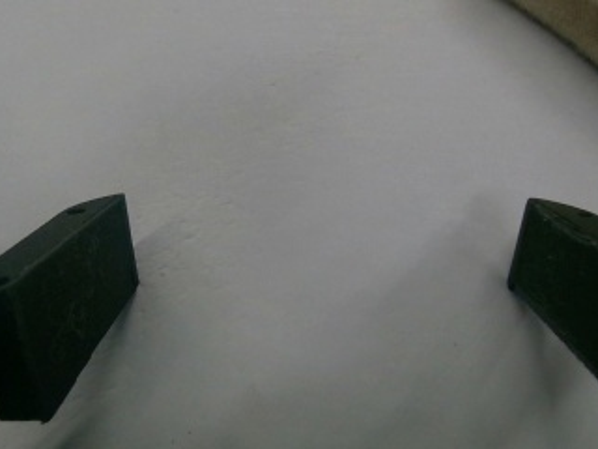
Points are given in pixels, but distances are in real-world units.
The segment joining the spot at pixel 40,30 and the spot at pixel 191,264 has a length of 3.8 in.
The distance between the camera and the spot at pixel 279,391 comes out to 3.5 in.
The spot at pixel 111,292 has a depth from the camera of 3.1 in.
